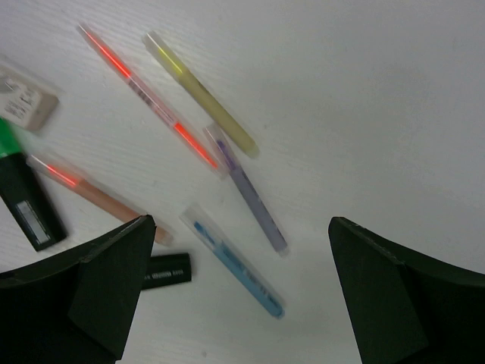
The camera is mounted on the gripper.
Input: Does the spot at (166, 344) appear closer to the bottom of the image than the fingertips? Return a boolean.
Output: true
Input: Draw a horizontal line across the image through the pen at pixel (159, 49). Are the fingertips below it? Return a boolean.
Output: true
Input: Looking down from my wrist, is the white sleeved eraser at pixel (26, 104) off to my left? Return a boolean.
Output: true
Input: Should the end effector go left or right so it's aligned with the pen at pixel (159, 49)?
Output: left
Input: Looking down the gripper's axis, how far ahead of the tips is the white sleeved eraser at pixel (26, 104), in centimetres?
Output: 9.2
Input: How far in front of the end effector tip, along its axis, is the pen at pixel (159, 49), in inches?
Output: 5.5
